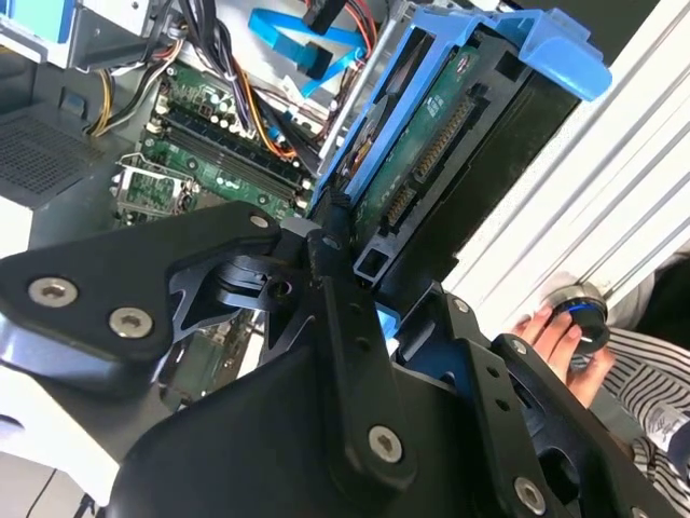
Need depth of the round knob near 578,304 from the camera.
46.7 centimetres

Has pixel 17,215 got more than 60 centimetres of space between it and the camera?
nope

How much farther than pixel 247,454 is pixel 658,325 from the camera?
65.2 centimetres

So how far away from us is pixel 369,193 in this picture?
14.7 centimetres

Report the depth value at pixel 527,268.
47.5 centimetres

